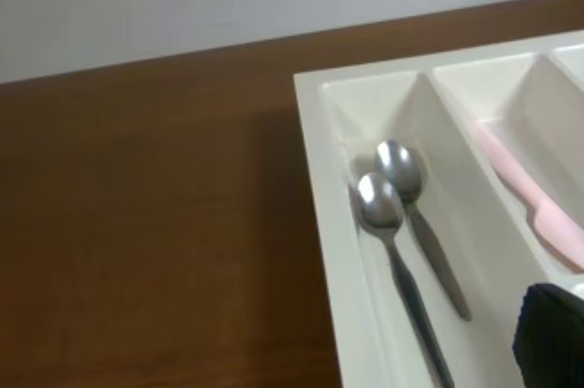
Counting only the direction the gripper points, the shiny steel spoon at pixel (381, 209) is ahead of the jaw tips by 0.212 m.
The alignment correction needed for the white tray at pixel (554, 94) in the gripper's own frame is 0.205 m to the right and 0.087 m down.
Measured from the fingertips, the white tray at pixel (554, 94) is 0.359 m away.
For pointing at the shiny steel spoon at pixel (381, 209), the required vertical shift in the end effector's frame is down.
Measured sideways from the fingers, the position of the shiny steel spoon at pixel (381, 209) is 0.080 m to the right.
